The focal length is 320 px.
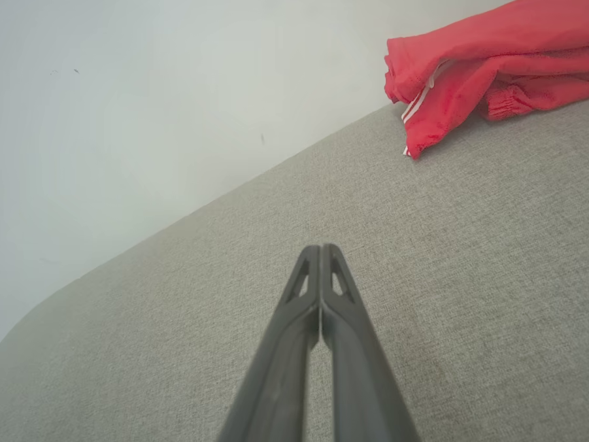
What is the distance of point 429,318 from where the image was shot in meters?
0.160

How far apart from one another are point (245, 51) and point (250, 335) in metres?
0.479

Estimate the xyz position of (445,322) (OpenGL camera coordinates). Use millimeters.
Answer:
(78, -52, -154)

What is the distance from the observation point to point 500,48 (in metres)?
0.224

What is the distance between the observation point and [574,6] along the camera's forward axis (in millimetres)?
232

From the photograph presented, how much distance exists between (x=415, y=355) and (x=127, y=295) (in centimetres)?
33.3

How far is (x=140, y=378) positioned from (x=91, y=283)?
30.1 centimetres

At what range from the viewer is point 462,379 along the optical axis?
0.132 metres

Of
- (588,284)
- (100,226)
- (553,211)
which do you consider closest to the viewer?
(588,284)

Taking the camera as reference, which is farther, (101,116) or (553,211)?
(101,116)

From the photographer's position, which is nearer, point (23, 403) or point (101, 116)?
point (23, 403)

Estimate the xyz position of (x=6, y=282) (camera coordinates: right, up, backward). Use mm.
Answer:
(-691, -150, -819)

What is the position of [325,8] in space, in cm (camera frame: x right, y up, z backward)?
(4.9, 32.4, -50.6)

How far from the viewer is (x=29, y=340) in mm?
444

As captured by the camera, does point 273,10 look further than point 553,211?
Yes

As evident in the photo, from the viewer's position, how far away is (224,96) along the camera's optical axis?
0.581 metres

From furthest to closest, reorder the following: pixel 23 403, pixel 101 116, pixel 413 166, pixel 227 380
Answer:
pixel 101 116, pixel 23 403, pixel 413 166, pixel 227 380

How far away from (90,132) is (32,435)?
1.662 ft

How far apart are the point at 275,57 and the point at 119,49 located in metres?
0.246

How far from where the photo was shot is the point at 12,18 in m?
0.536

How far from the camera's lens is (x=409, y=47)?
0.301 metres

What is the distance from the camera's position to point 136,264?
44.0 centimetres

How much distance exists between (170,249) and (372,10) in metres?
0.461
